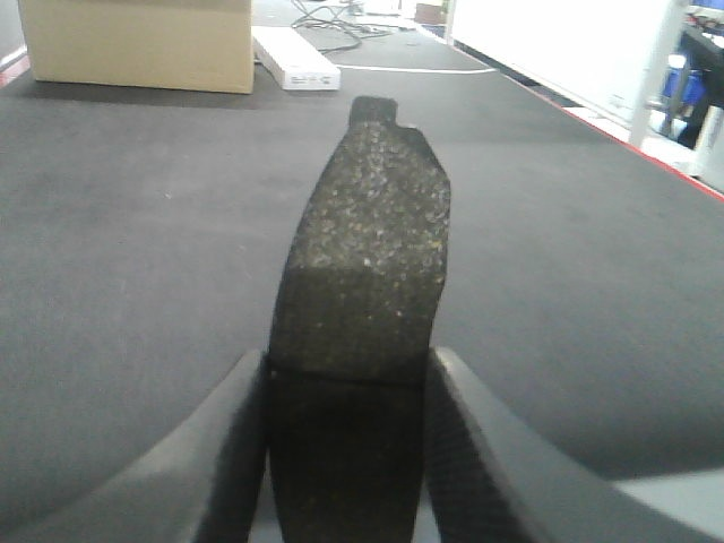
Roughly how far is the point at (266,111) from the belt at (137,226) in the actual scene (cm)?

My estimate is 53.0cm.

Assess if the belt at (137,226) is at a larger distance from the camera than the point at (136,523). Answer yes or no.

yes

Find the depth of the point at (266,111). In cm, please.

Approximately 113.8cm.

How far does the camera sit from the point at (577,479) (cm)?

7.8cm from the camera.

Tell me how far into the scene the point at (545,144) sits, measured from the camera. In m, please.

Somewhere near 1.107m.

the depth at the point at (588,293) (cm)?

Somewhere near 63.7cm.

